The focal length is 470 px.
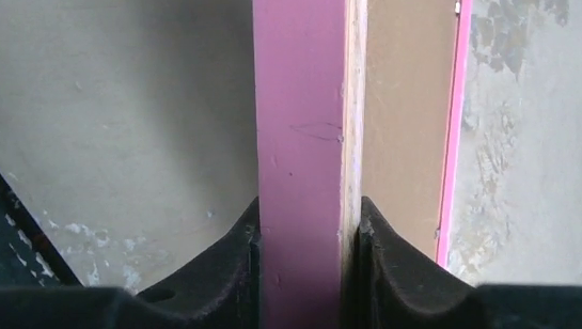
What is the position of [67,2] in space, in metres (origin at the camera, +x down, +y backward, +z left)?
(-0.097, -0.282, 0.133)

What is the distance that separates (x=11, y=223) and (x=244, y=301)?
0.273 metres

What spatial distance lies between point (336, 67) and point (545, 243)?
21.71 inches

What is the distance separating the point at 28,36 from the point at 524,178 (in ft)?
1.570

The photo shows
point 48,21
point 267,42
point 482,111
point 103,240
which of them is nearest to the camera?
point 267,42

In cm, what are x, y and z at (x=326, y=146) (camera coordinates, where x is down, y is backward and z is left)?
(-0.4, -10.0, -0.8)

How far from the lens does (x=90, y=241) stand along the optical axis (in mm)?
320

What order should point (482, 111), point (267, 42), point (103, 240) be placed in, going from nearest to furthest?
point (267, 42) → point (103, 240) → point (482, 111)

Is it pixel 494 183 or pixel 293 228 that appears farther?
pixel 494 183

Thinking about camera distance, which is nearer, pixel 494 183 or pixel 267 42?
pixel 267 42

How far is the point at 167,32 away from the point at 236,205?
0.441 feet

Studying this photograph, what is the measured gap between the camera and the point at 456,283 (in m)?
0.077

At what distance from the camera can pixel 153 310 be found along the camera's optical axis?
0.044 meters

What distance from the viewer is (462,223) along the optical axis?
47.3cm

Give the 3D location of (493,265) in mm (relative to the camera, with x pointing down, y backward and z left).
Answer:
(114, -510, -229)

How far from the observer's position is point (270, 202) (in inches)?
4.13

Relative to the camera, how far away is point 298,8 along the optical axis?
0.094 metres

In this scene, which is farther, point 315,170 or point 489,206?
point 489,206

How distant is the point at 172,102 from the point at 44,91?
7.6cm

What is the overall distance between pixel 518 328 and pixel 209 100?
31.3 centimetres

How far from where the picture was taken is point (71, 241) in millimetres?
315

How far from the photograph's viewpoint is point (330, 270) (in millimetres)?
107

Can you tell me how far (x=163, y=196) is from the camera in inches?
13.12
